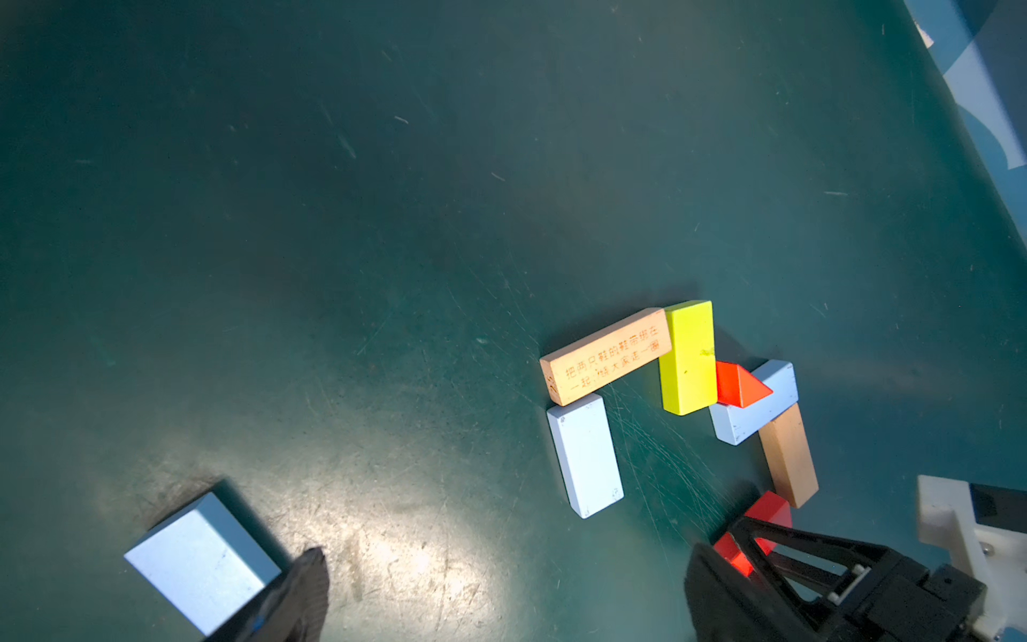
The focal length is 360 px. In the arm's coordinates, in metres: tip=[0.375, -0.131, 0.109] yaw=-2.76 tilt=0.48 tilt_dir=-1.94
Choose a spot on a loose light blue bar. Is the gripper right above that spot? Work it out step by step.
Loose light blue bar: pixel (199, 560)
Where the gripper would land: (448, 412)
Gap right in the picture ≈ -0.106 m
Gap up in the picture ≈ -0.043 m
Picture right, in the arm's axes = (cos(yaw), sin(yaw)) = (cos(-2.76), sin(-2.76)) = (-0.928, -0.372)
Picture up, in the arm's axes = (-sin(yaw), cos(yaw)) = (0.372, -0.928)
Move = gap right × picture right + gap up × picture up = -0.106 × (-0.928, -0.372) + (-0.043) × (0.372, -0.928) = (0.082, 0.079) m
Goal = tip + move = (0.375, -0.131) + (0.082, 0.079) = (0.457, -0.052) m
Length of the move = √(0.082² + 0.079²) = 0.114 m
Lined up (within 0.02 m)? 0.114 ≥ 0.02, so no
